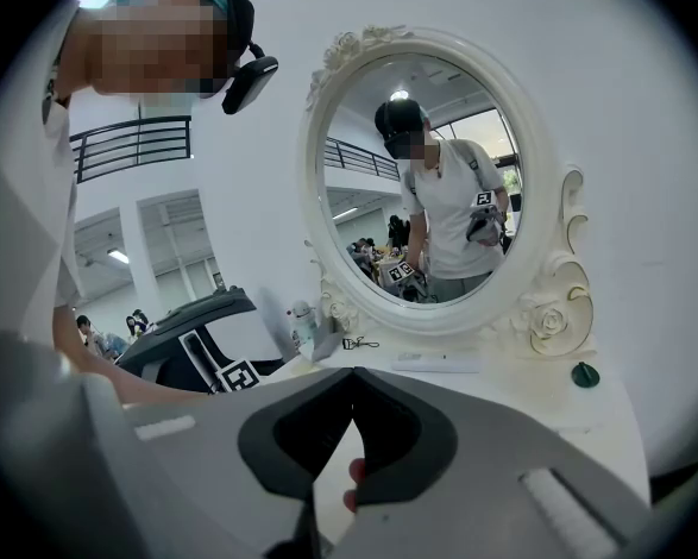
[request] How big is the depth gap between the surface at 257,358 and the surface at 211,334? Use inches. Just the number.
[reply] 5.6
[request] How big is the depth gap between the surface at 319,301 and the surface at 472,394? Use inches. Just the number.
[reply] 15.0
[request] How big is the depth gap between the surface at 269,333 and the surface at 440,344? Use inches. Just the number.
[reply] 20.0
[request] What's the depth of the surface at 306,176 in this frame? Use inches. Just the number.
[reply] 17.6
